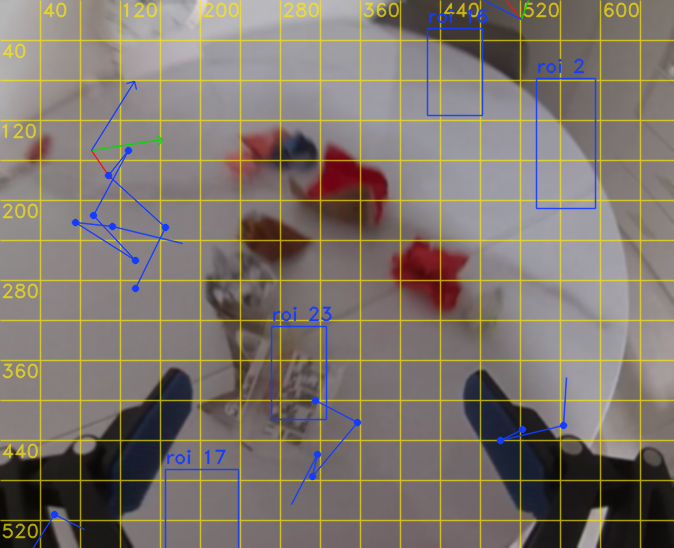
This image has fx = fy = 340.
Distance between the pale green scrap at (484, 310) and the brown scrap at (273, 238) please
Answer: 19.8 cm
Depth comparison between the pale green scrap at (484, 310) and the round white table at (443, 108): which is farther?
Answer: The round white table
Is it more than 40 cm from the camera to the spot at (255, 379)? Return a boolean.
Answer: False
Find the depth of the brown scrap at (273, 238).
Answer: 30.5 cm
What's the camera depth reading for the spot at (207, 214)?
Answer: 34.0 cm
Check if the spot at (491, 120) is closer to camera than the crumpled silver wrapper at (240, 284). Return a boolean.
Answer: False
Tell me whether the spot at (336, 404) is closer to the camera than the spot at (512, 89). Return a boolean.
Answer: True
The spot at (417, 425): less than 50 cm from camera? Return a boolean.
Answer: True
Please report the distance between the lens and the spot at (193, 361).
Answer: 25.4 cm
